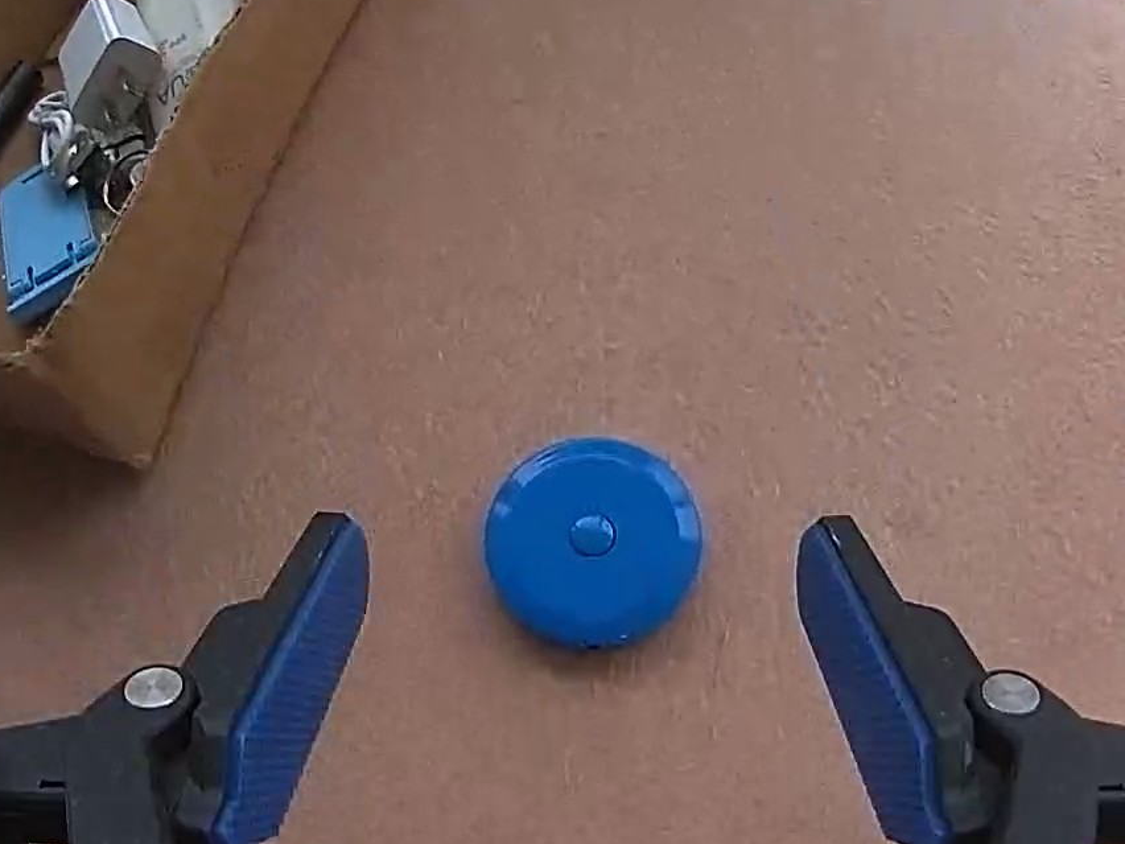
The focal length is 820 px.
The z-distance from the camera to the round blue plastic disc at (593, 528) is 18.1 cm.
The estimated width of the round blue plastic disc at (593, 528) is 4.9 cm.
